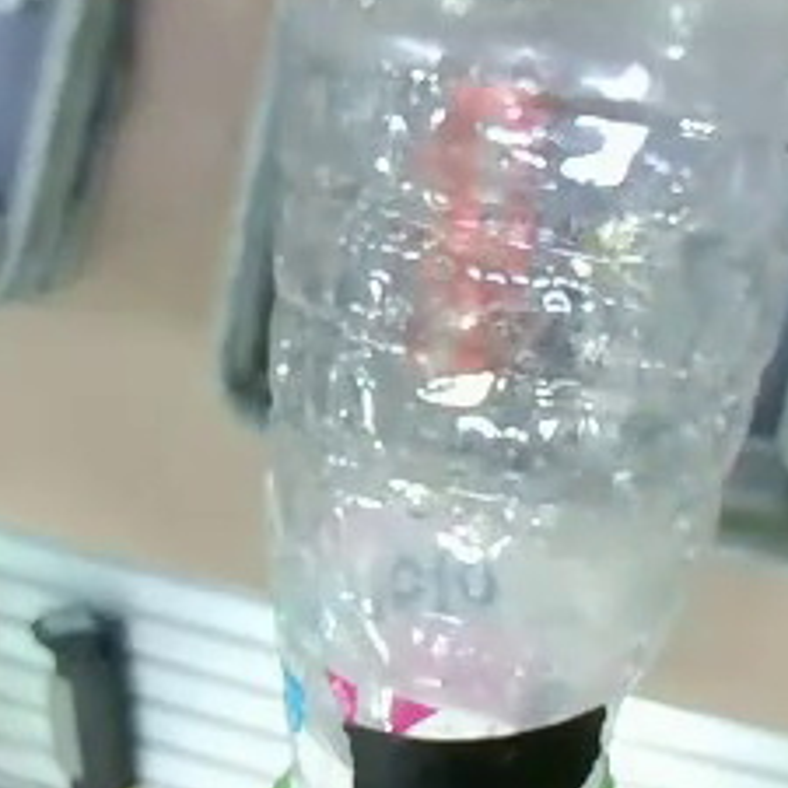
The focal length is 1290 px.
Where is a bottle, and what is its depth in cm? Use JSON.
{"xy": [555, 96], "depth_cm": 8.2}
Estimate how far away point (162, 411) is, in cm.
60.4
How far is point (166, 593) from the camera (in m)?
0.791
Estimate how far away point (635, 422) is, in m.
0.089
